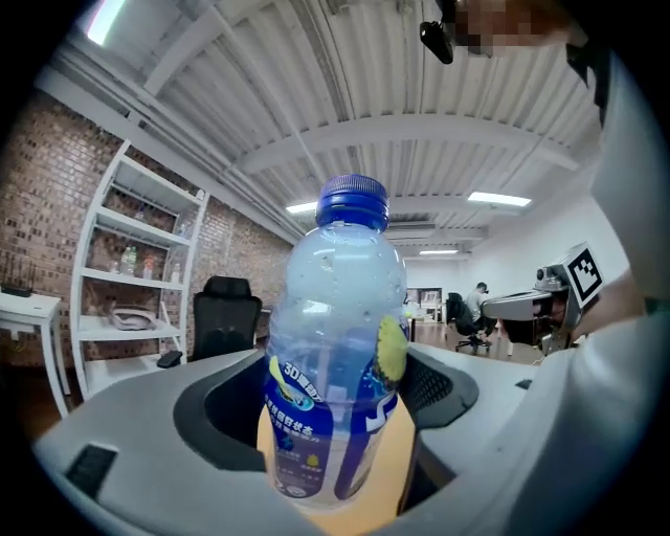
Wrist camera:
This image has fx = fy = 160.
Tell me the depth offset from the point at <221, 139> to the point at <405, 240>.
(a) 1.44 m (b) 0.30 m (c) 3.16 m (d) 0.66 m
c
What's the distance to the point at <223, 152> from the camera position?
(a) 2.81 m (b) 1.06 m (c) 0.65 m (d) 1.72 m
d
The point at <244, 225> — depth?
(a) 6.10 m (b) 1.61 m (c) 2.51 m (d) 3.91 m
c
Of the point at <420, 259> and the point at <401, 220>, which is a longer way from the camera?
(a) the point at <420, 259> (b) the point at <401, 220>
a
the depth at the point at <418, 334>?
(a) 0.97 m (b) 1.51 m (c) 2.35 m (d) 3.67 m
d
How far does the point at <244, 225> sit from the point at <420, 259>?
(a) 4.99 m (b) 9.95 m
a
